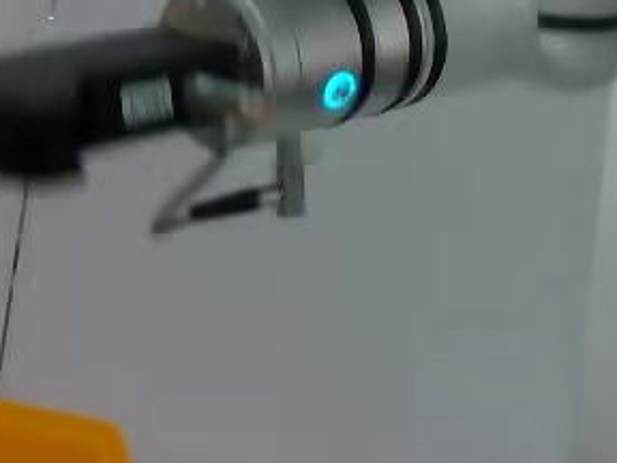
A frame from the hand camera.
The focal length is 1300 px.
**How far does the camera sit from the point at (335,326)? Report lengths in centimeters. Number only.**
88.1

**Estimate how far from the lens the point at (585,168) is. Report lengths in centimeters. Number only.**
85.2

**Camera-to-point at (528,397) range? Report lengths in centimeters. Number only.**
85.6

